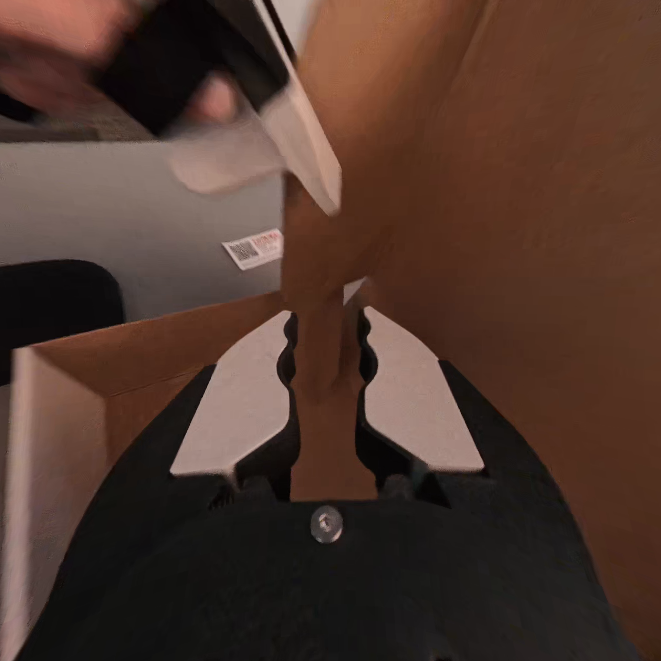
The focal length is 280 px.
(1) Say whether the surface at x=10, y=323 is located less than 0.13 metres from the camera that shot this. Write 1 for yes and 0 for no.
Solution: 0
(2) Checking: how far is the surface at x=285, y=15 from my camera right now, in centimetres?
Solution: 205.9 centimetres.
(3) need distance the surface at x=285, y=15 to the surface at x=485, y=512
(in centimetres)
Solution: 312.8 centimetres.
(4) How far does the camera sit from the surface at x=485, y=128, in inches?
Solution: 5.6 inches.
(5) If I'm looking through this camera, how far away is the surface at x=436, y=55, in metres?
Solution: 0.126 metres.
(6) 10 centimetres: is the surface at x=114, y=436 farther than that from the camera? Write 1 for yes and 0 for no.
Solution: 1
